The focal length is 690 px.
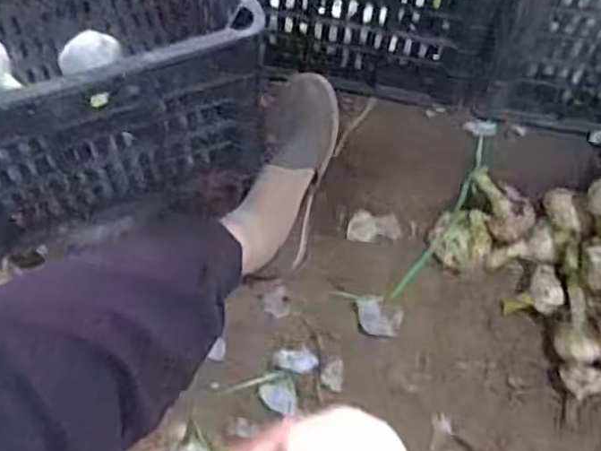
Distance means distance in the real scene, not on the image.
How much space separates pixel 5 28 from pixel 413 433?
0.644 metres

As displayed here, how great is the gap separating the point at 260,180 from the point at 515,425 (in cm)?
38.2

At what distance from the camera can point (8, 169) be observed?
595 mm

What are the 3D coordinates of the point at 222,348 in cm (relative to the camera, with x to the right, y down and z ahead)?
(-8.4, 13.1, 76.6)

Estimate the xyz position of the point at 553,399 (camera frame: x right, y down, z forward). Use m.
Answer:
(0.281, 0.190, 0.767)

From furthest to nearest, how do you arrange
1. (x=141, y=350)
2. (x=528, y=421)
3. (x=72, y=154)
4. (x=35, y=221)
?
(x=528, y=421)
(x=35, y=221)
(x=72, y=154)
(x=141, y=350)

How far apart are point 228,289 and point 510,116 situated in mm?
391

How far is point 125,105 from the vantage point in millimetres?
580

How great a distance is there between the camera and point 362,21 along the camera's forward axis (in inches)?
28.74

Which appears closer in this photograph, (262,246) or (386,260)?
(262,246)

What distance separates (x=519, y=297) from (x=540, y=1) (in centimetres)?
34.3

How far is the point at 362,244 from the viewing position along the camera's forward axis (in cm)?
84.5

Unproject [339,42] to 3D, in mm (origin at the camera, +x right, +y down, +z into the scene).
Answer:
(44, -207, 758)

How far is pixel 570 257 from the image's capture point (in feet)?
2.554

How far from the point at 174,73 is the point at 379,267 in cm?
37.4

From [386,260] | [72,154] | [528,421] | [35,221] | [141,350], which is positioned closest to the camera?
[141,350]

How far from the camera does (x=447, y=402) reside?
2.498ft

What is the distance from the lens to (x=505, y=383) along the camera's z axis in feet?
2.557

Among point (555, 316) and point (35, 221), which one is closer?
point (35, 221)

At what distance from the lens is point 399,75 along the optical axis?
77.5 cm

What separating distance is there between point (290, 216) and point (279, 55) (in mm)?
185

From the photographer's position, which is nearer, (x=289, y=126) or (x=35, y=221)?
(x=35, y=221)

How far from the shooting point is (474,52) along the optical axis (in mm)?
729
